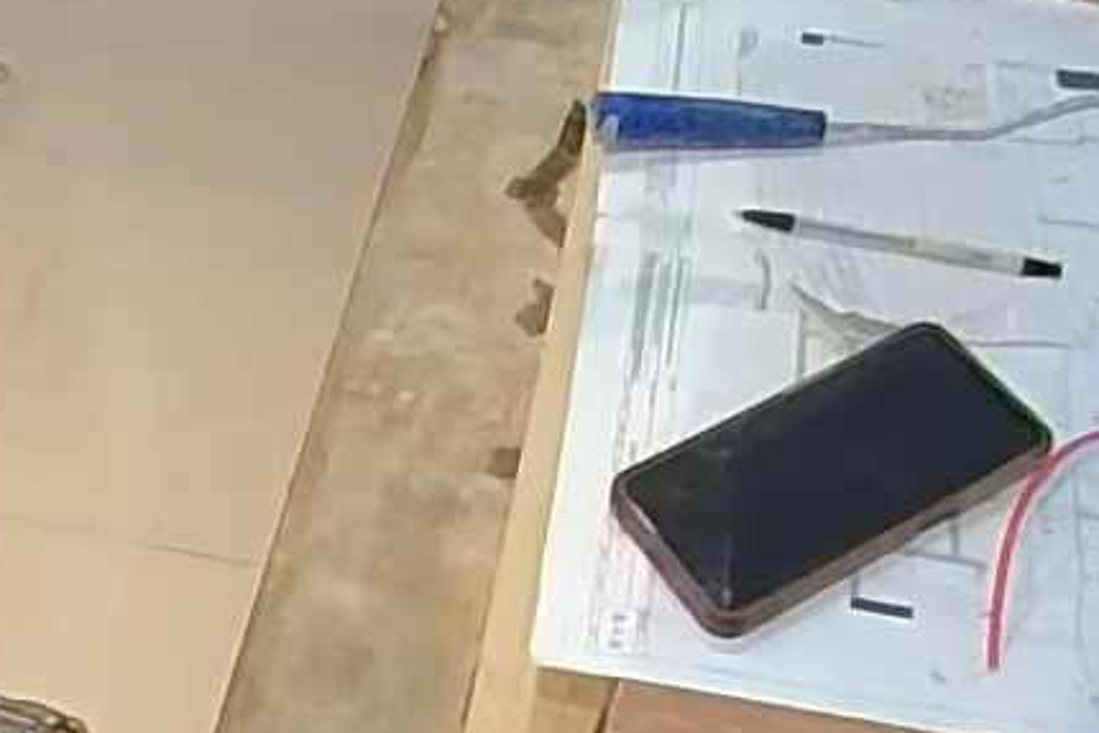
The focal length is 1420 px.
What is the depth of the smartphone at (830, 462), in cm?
54.9
